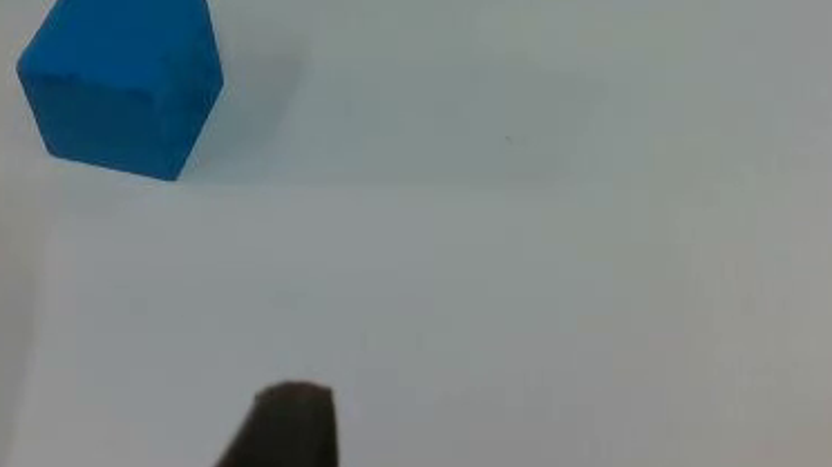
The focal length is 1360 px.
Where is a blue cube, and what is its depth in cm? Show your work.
Pixel: (119, 72)
Edge pixels: (24, 54), (219, 93)
Size in pixels = √((219 − 24)² + (93 − 54)²) = 199 px
Actual size ≈ 7.2 cm
Depth = focal length × actual size ÷ size in pixels = 1360 × 7.2 ÷ 199 = 49.2 cm
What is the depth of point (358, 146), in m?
0.49
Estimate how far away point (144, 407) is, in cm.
42.3
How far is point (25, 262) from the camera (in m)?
0.46
